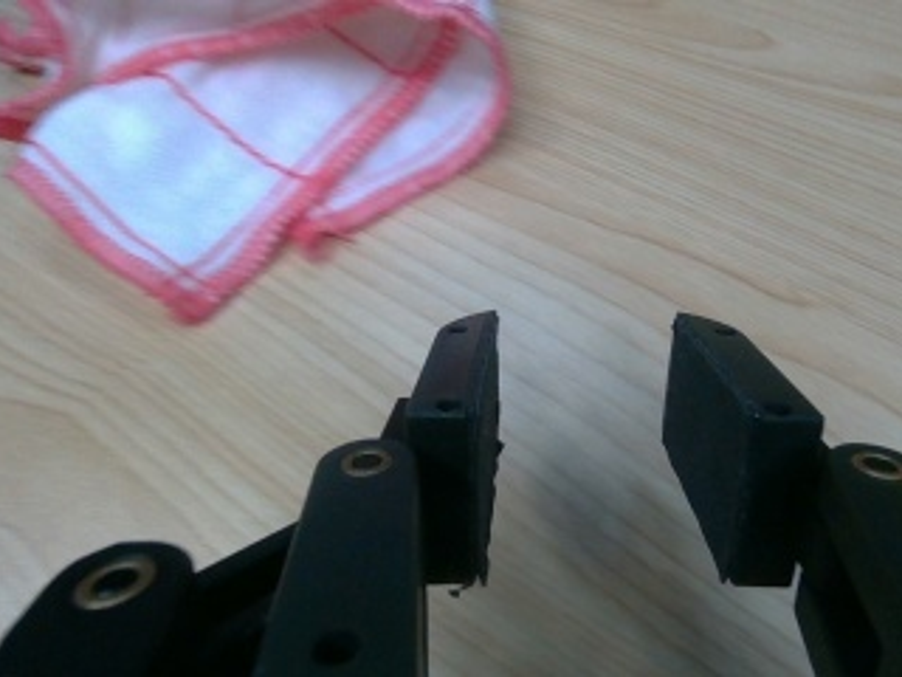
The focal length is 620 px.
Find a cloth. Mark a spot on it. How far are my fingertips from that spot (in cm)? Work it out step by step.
Where the fingertips would meet: pixel (571, 373), depth ≈ 11.2 cm
Cloth: pixel (195, 139), depth ≈ 16.4 cm
Forward = object depth − fingertip depth = 16.4 − 11.2 = 5.2 cm
Right of the fingertips ≈ -9.7 cm
Down from the fingertips ≈ -6.0 cm
Distance = √(forward² + right² + down²) = √(5.2² + (-9.7)² + (-6.0)²) = 12.5 cm
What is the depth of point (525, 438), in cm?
13.1
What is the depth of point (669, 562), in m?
0.117
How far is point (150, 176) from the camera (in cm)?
15.7
